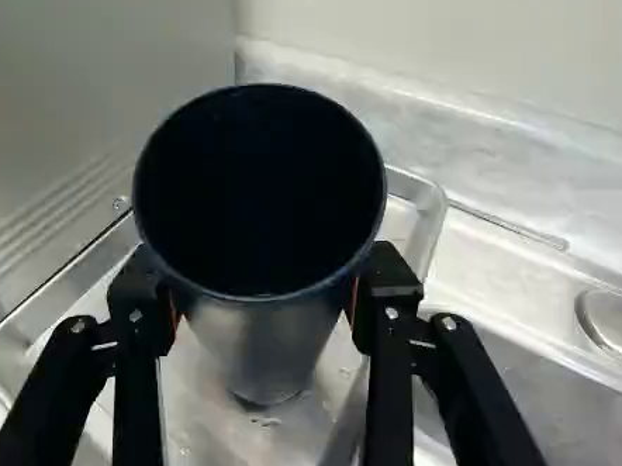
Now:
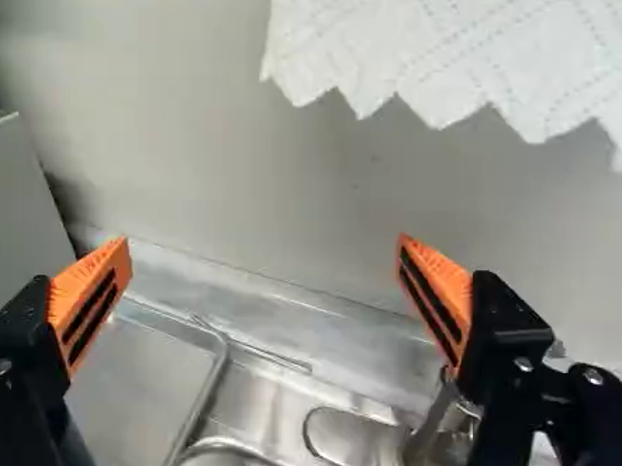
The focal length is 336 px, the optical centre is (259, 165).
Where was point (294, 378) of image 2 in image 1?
[543, 252]
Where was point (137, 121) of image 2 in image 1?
out of view
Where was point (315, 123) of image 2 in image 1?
out of view
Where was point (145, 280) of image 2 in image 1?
hidden
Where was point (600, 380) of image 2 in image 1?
on the gripper
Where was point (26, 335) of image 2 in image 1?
on the gripper
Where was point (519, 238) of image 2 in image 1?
out of view
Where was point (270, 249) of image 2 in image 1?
[562, 53]
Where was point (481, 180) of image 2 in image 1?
out of view
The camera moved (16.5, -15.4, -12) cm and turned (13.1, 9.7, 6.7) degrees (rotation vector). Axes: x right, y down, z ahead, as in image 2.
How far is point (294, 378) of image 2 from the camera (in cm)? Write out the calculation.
In image 1: (543, 252)
Lens distortion: small
With the camera's turn undone = (543, 252) rotated by (-13.1, -9.7, -6.7) degrees = (485, 294)
Parallax in x = 485 - 294 = 191 px
Pixels from centre = 485 - 259 = 226 px
Depth = (focal length * move right - pixels from centre * move ahead) / parallax = (336 * 16.5 - 226 * (-12)) / 191 = (5544 - (-2712)) / 191 = 8256 / 191 = 43.2 cm
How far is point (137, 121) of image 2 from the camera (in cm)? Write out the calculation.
In image 1: out of view, so can't triangulate
Depth by eye: about 40.4 cm
